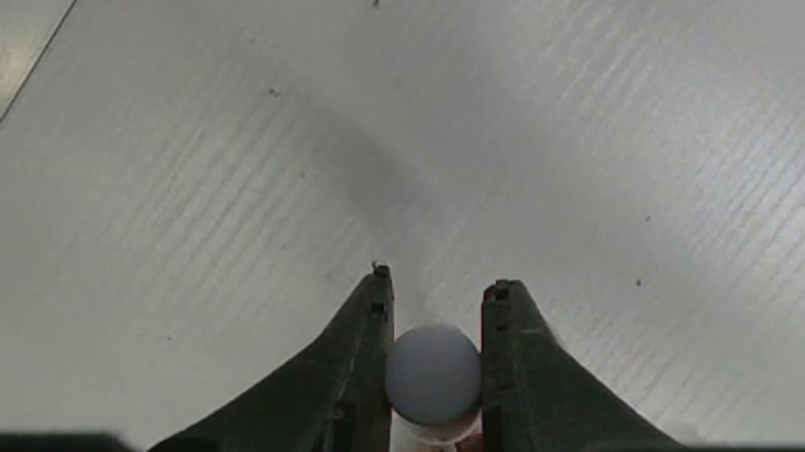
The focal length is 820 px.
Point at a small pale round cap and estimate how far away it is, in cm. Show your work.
Location: (434, 359)
Opposite edges: (433, 324), (433, 426)
Apparent span = 426 − 324 = 102 px
Real span ≈ 1.5 cm
Distance = focal length × real span / apparent span = 820 × 1.5 / 102 = 12.1 cm
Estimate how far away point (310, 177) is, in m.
0.176
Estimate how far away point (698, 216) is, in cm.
18.6
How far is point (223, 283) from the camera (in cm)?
18.1
